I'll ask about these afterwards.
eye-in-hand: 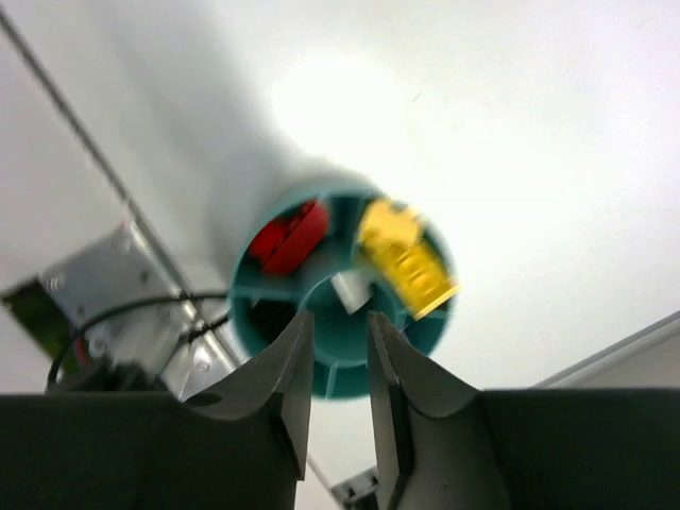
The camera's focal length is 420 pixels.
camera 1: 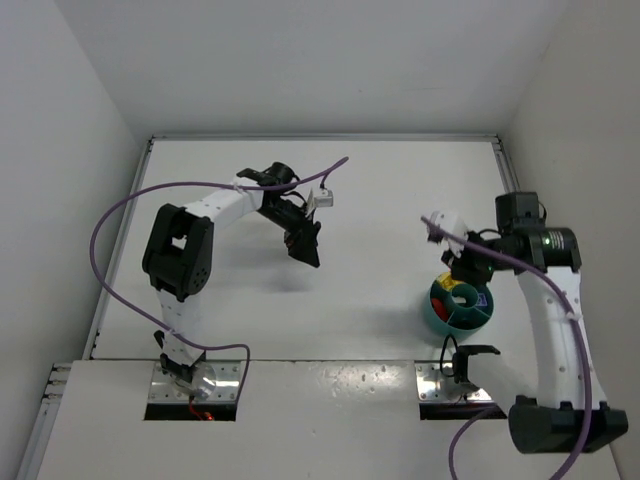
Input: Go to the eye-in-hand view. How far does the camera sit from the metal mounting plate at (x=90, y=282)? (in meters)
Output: 0.313
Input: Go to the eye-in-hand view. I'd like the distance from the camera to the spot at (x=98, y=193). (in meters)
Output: 0.316
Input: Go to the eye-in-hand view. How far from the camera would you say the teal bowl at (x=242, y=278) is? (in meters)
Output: 0.274
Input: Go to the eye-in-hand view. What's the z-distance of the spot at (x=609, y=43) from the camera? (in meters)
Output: 0.337
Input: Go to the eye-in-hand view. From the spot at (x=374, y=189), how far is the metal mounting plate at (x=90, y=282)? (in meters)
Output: 0.231
